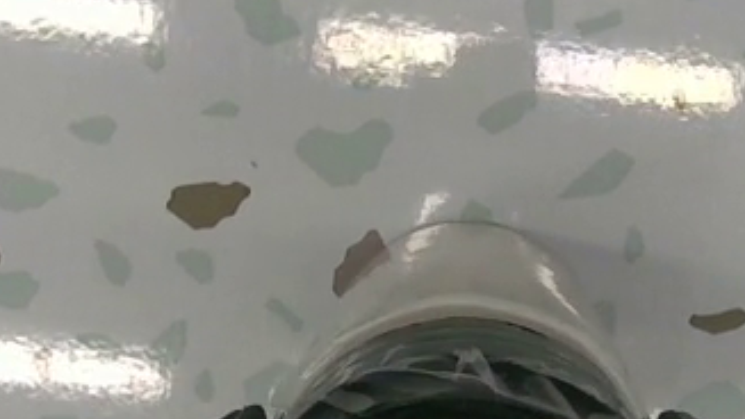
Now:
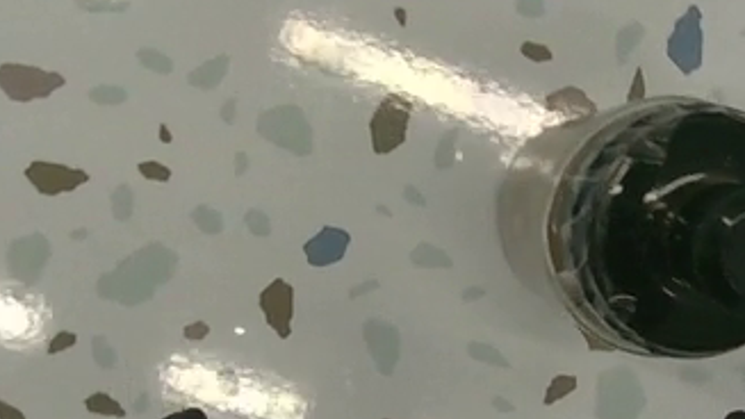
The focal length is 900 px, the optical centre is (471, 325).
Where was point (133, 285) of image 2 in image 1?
out of view
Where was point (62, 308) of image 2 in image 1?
out of view
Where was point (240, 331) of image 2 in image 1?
out of view
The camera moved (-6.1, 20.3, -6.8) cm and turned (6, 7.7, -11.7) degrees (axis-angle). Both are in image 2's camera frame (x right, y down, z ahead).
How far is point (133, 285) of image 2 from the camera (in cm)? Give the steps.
Match in image 1: out of view, so can't triangulate
Depth ≈ 29.5 cm
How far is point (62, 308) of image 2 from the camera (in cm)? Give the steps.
Match in image 1: out of view, so can't triangulate
Depth ≈ 29.4 cm
